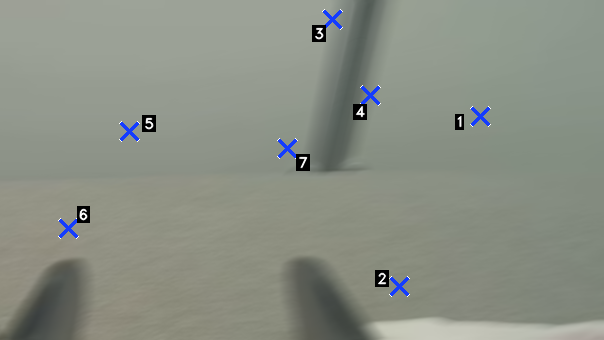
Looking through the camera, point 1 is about 79.1 centimetres away.
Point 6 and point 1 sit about 64.5 centimetres from each other.
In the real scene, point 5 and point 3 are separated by 28.0 centimetres, point to point.
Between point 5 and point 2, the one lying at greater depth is point 5.
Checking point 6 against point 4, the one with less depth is point 6.
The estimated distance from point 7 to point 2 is 44.9 centimetres.
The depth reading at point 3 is 65.6 centimetres.
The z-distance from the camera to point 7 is 71.1 centimetres.
